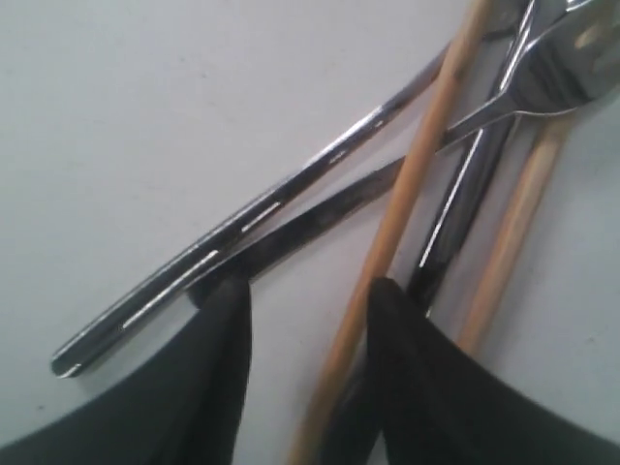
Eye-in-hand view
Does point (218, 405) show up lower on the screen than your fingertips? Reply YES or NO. YES
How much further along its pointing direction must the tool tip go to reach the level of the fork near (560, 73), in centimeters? 4
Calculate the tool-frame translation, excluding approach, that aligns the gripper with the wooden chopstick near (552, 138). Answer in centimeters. 8 right; 4 up
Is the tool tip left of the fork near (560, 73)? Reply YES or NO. YES
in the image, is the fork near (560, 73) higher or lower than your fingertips higher
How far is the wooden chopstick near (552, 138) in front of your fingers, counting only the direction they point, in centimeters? 4
